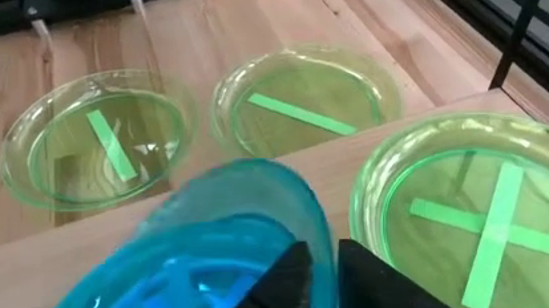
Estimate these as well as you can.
**Measure the gap from the fingertips to the tabletop green plate seen at (311, 92). Answer in centimetres.**
29.1

